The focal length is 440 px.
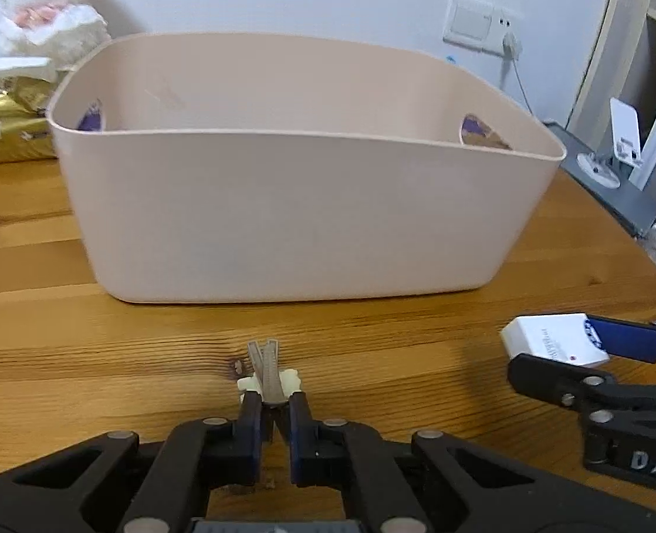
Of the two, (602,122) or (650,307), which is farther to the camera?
(602,122)

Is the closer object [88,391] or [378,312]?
[88,391]

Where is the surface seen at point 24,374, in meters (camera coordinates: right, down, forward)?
(-0.165, 0.058, 0.192)

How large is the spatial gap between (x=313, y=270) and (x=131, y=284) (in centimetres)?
10.0

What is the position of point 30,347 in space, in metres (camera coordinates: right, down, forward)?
(-0.169, 0.044, 0.206)

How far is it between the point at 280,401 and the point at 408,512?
0.257 ft

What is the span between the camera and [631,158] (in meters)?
0.605

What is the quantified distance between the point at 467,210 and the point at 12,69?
0.400 metres

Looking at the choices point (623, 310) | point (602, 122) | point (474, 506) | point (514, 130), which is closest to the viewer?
point (474, 506)

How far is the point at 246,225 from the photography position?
0.203 m

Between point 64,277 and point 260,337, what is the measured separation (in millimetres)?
138

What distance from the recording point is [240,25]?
550mm

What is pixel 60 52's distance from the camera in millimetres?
368

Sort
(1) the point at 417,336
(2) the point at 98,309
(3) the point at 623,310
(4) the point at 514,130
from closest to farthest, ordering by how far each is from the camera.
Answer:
1. (2) the point at 98,309
2. (1) the point at 417,336
3. (4) the point at 514,130
4. (3) the point at 623,310

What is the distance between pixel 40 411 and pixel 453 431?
22.0 cm

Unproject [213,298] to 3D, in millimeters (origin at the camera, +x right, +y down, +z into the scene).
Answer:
(-64, 18, 239)

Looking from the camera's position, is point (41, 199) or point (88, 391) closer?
point (88, 391)

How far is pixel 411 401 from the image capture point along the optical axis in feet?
0.757

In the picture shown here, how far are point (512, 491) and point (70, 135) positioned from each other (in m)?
0.190

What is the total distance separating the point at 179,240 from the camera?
0.202 metres

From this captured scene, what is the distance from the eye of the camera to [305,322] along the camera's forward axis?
259mm

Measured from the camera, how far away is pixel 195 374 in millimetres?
218

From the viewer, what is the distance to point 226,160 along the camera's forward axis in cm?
17.5
